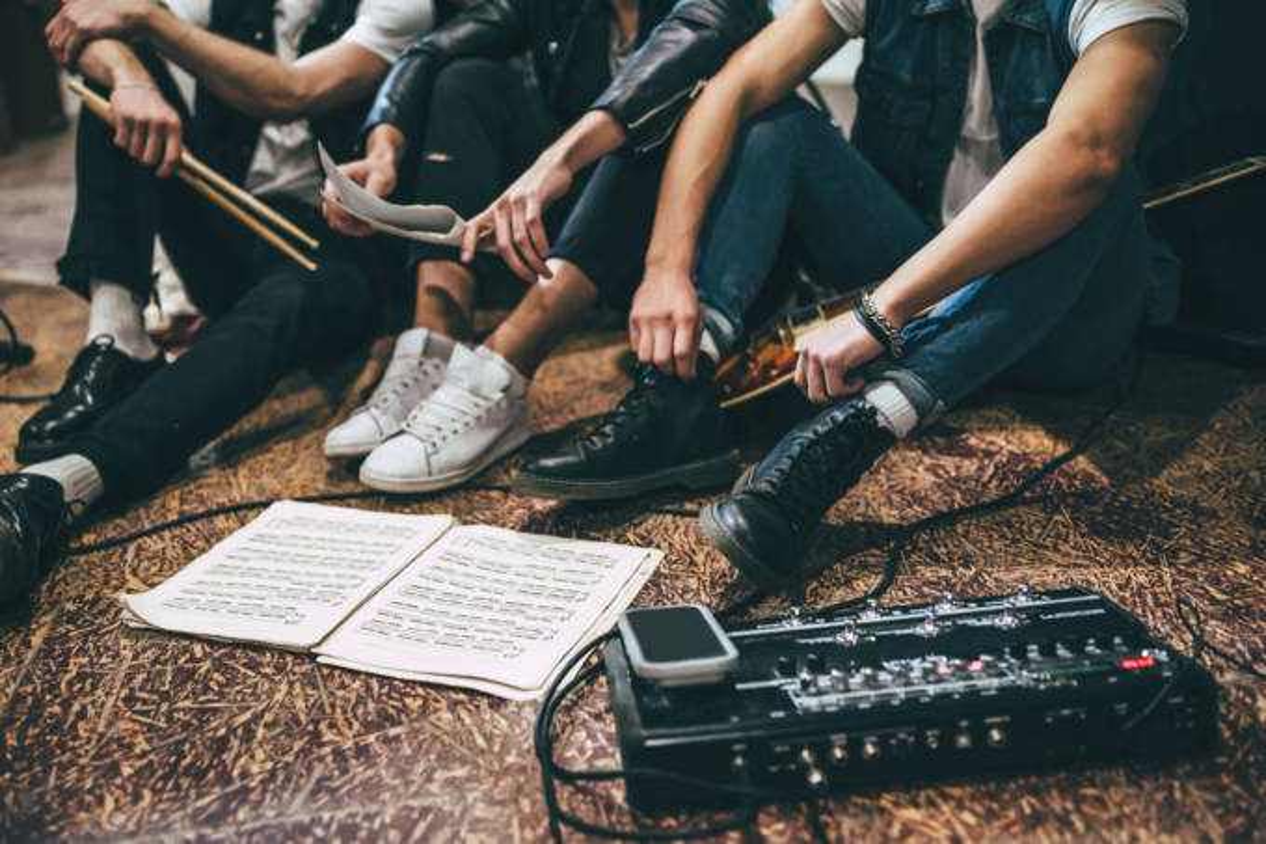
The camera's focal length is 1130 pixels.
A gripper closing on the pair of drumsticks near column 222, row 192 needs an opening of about 0.03 m.
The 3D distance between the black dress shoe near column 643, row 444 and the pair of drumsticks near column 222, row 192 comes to 0.72 m.
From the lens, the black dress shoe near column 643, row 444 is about 1.25 m away.
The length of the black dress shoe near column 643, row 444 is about 0.24 m.
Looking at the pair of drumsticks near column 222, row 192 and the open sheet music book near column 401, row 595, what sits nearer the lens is the open sheet music book.
